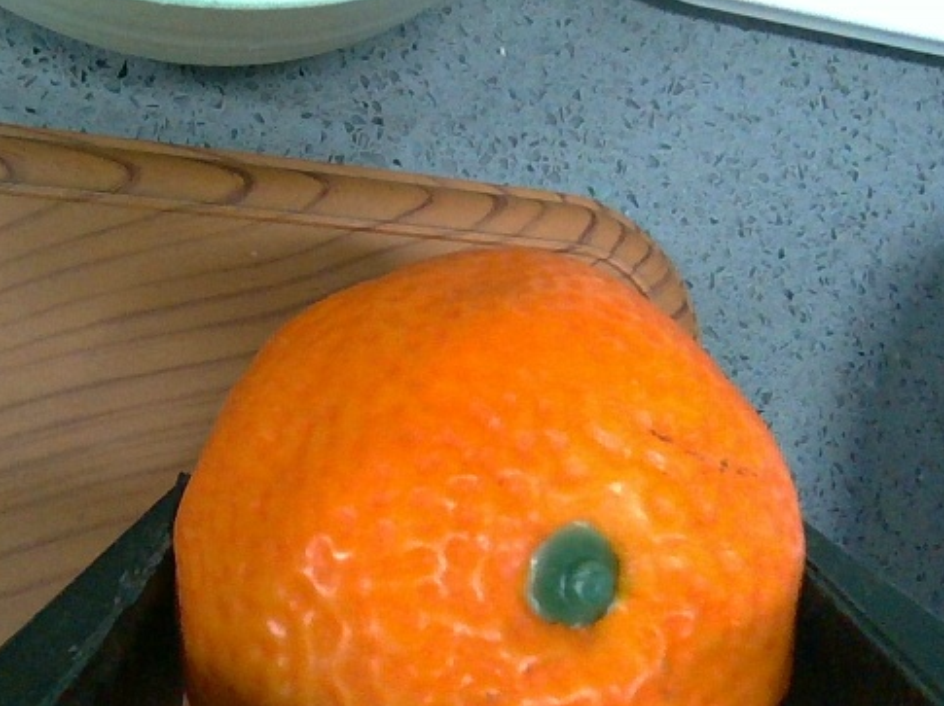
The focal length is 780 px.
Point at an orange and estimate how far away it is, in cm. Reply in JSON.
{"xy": [472, 405], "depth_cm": 6.8}
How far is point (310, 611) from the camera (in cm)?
6.5
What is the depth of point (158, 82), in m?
0.145
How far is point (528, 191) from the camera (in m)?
0.153
